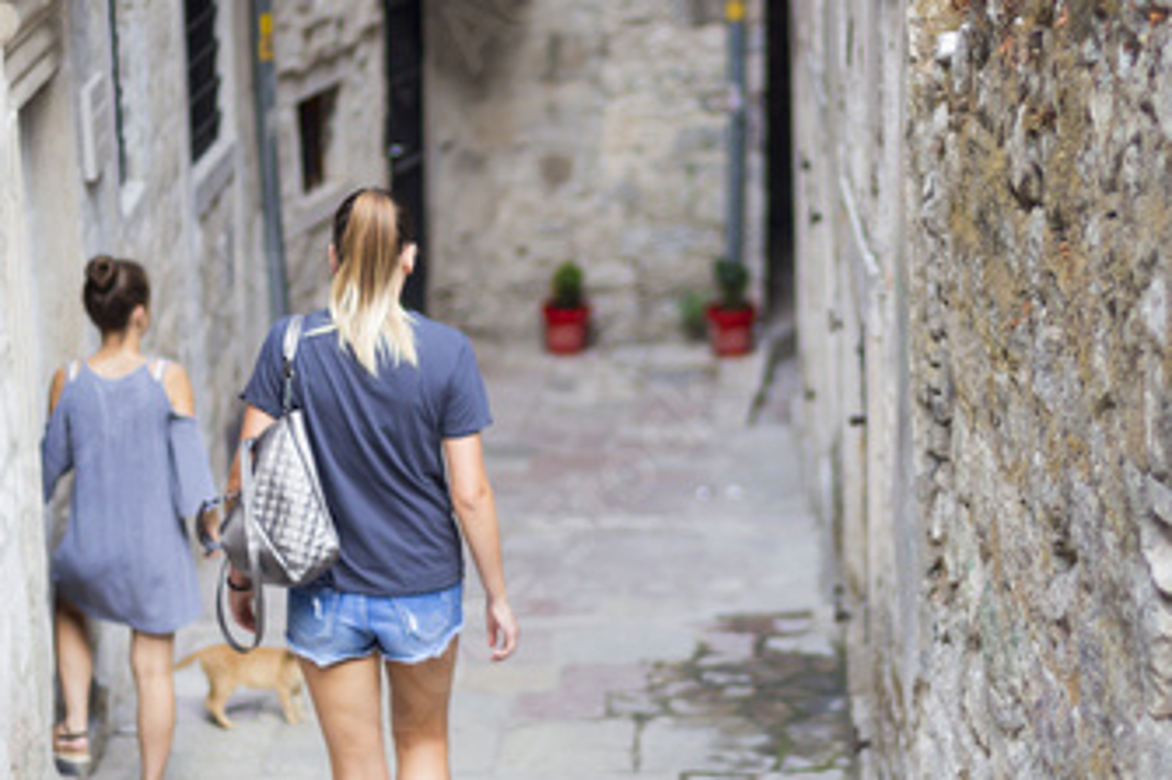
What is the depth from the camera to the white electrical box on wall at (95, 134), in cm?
1358.2
